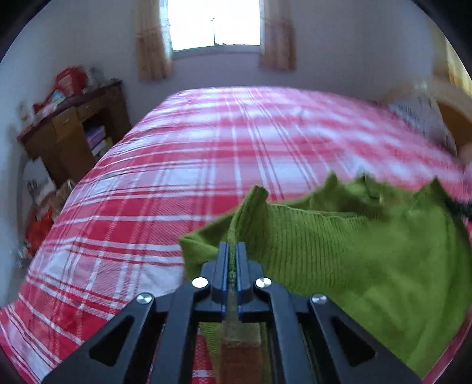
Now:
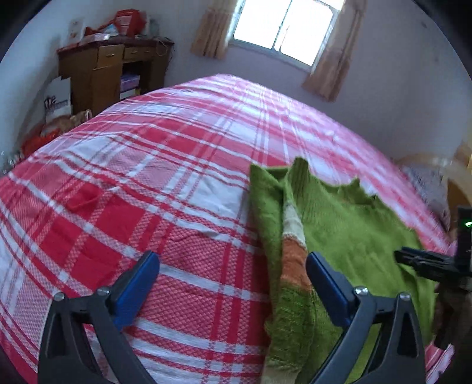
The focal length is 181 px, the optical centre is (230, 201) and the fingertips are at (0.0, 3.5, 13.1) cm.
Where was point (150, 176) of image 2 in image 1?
[102, 284]
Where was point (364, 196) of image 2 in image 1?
[347, 194]
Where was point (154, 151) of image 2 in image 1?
[101, 253]
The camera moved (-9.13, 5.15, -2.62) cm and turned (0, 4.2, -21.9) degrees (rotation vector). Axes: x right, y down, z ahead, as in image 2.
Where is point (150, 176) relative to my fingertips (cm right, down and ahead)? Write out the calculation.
In image 1: (102, 284)
Lens distortion: too large to triangulate
Depth ≈ 15.3 cm
Right of the camera ≈ -7.3 cm
Down from the camera ≈ -2.3 cm
From the fingertips = (right, down, depth) − fingertips = (-7.3, -2.3, 15.3) − (0.0, 3.5, 13.1) = (-7.3, -5.8, 2.2) cm
Between the fingers? no
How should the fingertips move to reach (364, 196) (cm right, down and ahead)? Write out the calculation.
In image 1: (347, 194)
Lens distortion: too large to triangulate
Depth ≈ 23.2 cm
Right of the camera ≈ 21.6 cm
Down from the camera ≈ -0.7 cm
From the fingertips = (right, down, depth) − fingertips = (21.6, -0.7, 23.2) − (0.0, 3.5, 13.1) = (21.6, -4.2, 10.1) cm
Between the fingers? no
